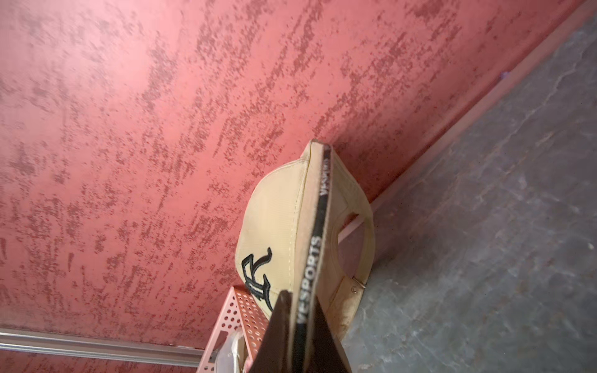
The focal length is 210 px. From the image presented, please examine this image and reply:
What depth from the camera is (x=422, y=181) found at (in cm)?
26.7

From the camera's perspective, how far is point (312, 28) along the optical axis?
0.694 ft

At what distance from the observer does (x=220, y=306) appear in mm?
533

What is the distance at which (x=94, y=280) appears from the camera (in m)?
0.422

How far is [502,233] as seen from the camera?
0.184 meters

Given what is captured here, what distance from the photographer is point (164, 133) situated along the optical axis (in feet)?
0.850

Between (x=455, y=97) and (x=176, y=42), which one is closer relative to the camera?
(x=176, y=42)

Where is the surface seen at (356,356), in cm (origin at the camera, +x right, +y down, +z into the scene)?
(7.5, 19.7, 25.4)

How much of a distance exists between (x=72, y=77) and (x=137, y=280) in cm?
37.8

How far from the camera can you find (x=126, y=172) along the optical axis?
285 mm

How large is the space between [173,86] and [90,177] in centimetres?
18.2

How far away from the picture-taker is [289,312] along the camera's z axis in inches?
3.12

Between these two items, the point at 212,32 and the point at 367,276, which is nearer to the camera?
the point at 212,32

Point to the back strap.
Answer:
(370, 236)

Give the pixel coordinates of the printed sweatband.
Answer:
[318,239]

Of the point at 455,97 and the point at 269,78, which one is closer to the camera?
the point at 269,78

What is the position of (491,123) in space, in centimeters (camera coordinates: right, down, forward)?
(21.2, -5.9, 22.5)

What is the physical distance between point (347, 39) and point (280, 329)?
0.807ft

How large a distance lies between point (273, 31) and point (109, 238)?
1.321 ft
